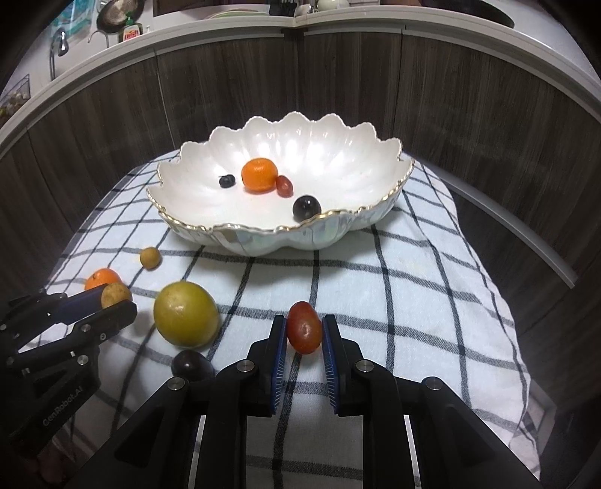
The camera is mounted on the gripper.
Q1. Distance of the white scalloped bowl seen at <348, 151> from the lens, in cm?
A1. 29.6 cm

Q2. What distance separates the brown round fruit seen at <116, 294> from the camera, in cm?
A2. 12.2 cm

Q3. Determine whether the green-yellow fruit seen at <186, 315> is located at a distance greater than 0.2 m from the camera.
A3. no

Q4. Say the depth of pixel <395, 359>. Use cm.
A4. 14.1 cm

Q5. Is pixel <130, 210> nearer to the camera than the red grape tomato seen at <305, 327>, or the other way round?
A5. the red grape tomato seen at <305, 327>

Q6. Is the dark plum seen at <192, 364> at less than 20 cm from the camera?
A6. yes

